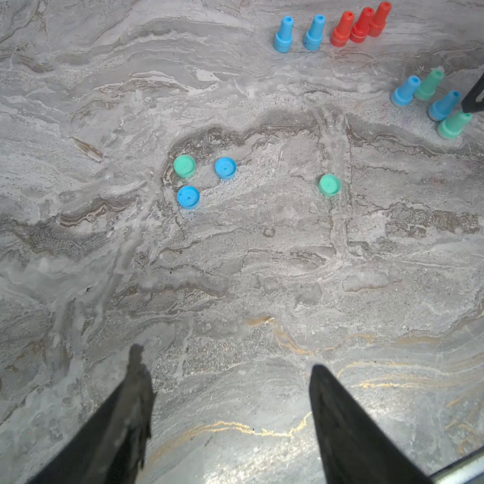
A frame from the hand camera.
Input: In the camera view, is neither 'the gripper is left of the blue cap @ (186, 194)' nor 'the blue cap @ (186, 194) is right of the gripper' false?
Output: no
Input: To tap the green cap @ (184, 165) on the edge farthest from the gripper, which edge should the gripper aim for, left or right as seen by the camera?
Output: left
